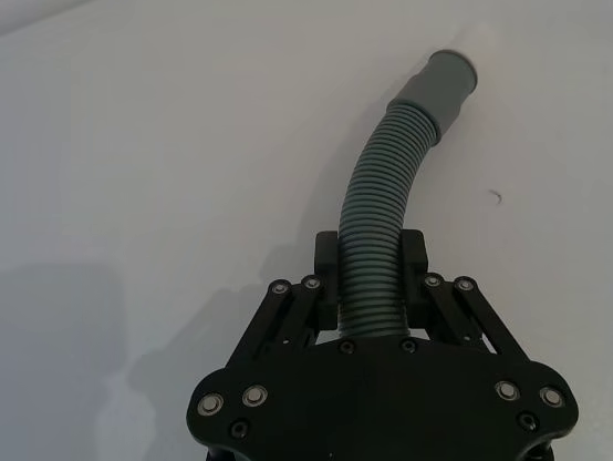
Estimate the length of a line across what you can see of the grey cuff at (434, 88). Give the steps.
Real span ≈ 2.5 cm
Endpoints: (417, 73), (459, 111)
Span in the image = √((459 - 417)² + (111 - 73)²) = 57 px
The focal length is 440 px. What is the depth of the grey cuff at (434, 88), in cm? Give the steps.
Depth = focal length × real span / span in the image = 440 × 2.5 / 57 = 19.3 cm
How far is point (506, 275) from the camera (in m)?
0.179
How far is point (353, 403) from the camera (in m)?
0.088
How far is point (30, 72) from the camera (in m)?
0.247
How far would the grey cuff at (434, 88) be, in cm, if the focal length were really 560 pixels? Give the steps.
Depth = focal length × real span / span in the image = 560 × 2.5 / 57 = 24.6 cm
